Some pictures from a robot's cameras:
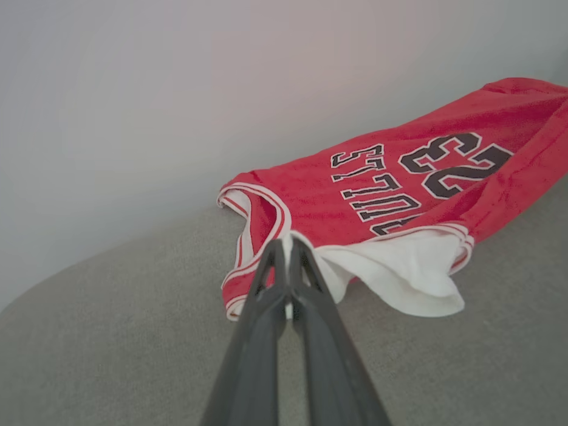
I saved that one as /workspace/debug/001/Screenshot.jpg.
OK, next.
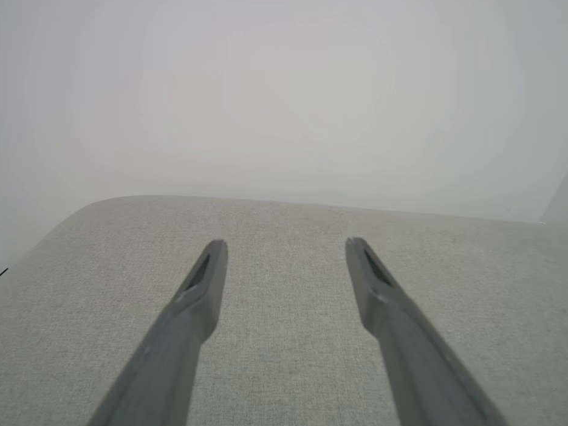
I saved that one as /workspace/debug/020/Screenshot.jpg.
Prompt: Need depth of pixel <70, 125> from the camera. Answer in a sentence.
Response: I'd say 49.2 centimeters.

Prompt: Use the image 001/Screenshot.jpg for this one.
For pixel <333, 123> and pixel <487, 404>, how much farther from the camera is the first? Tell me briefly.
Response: About 22.8 centimeters.

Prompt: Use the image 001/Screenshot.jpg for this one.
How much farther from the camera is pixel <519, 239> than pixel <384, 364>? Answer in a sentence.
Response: My estimate is 4.3 centimeters.

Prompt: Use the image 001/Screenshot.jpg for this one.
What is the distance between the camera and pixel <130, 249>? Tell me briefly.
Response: Somewhere near 35.4 centimeters.

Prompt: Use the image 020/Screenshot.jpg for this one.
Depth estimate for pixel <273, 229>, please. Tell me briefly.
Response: Roughly 39.7 centimeters.

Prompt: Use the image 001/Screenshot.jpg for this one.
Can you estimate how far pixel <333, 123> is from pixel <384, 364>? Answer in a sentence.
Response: It's about 31.7 centimeters.

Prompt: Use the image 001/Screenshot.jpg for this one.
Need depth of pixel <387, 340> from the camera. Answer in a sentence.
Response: I'd say 23.5 centimeters.

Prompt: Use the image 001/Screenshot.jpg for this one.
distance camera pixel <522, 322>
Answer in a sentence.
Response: The depth is 22.5 centimeters.

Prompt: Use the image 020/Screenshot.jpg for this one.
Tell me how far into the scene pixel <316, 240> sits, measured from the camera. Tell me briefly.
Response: Depth: 37.5 centimeters.

